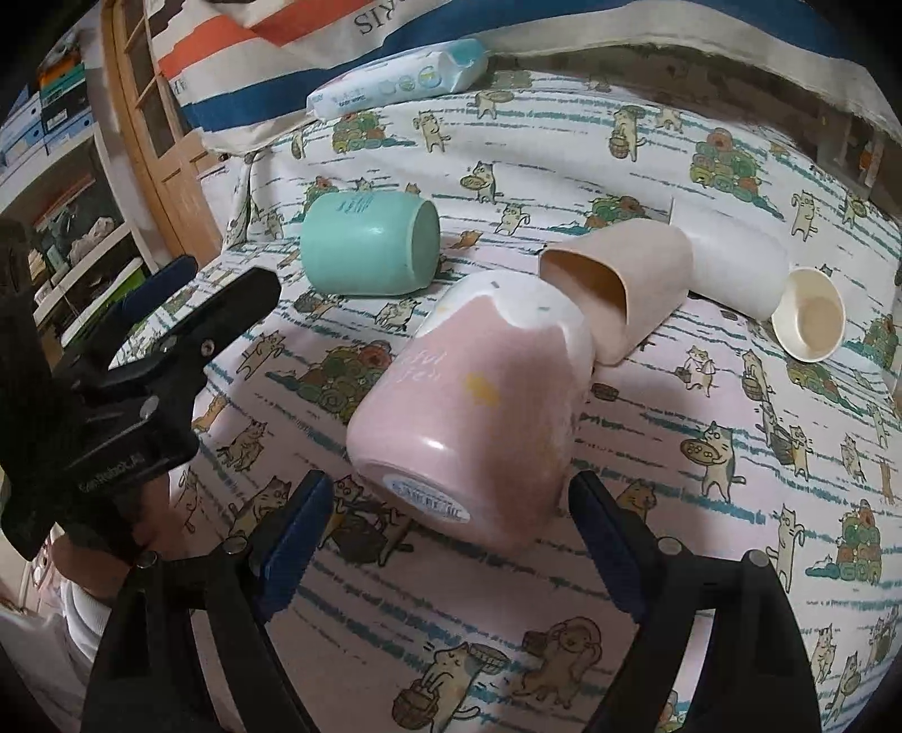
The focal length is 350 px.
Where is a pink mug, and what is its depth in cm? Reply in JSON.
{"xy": [461, 433], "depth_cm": 9.3}
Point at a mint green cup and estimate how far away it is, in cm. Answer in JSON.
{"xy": [365, 243], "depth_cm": 22.6}
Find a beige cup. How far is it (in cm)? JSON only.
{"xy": [627, 273], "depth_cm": 16.5}
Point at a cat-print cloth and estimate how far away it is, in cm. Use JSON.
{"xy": [737, 446], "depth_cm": 15.0}
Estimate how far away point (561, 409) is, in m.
0.111
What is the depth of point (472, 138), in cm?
28.5
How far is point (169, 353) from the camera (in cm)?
7.8
